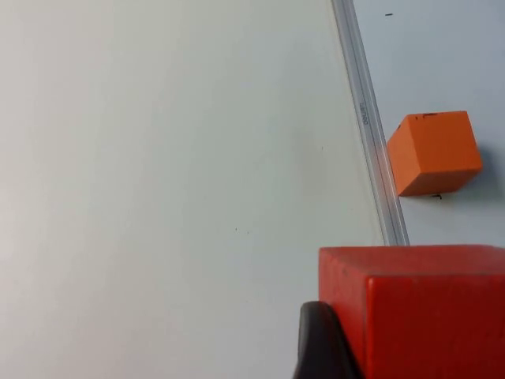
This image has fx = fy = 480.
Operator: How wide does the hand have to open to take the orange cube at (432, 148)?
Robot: Approx. 0.070 metres
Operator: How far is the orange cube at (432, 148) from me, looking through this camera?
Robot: Approx. 0.372 metres
